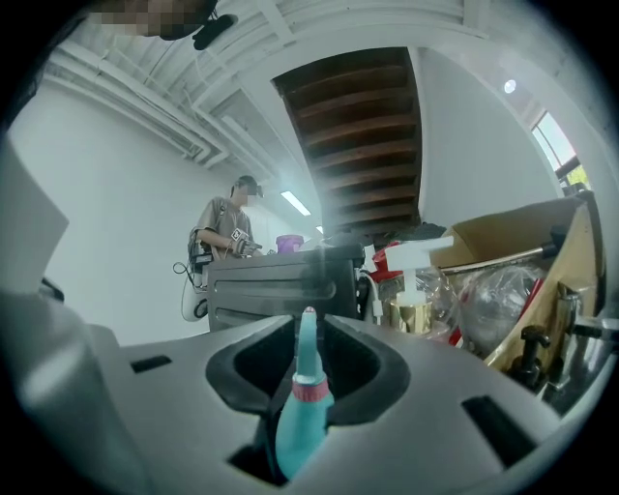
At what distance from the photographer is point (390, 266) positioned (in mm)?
119

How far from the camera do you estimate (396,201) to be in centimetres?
166.5

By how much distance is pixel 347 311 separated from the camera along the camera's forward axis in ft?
0.921

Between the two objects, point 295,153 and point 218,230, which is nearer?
point 218,230

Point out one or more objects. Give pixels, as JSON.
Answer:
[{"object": "bottle", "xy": [301, 411]}]

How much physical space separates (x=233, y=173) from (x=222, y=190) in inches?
16.13

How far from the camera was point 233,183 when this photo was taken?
2.054 metres

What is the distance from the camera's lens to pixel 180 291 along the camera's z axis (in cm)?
120.6

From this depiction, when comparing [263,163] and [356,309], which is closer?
[356,309]

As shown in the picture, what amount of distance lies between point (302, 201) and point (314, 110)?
1829mm

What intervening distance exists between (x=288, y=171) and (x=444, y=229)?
2.144 m

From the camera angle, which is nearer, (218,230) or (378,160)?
(218,230)

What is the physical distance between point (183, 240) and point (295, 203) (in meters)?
1.998

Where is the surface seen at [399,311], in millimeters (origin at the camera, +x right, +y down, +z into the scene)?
(74, 54, 103)

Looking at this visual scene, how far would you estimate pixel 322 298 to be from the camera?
304 mm

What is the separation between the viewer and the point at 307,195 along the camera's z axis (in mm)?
2892

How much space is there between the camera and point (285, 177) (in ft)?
7.372

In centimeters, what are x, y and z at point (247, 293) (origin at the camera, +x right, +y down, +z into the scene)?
(-17.4, 13.1, 37.7)
